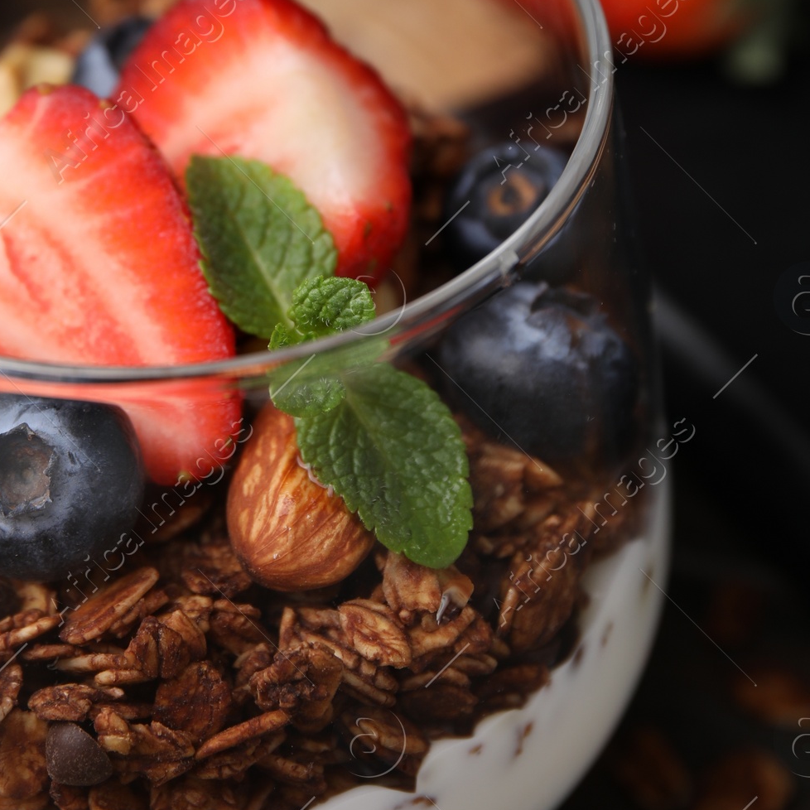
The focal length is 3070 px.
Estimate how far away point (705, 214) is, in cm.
33.6
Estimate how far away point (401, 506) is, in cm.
23.3
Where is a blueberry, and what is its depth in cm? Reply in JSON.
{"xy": [540, 372], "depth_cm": 24.5}
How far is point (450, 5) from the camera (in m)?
0.38
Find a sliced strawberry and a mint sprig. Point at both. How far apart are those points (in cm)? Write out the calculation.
Sliced strawberry: pixel (78, 264), depth ≈ 25.0 cm
Mint sprig: pixel (332, 390), depth ≈ 23.0 cm
Gap in the image plane ≈ 2.1 cm
Depth gap = 25.0 - 23.0 = 2.0 cm
Distance = sqrt(gap in the image plane^2 + depth gap^2) = sqrt(2.1^2 + 2.0^2) = 2.9 cm
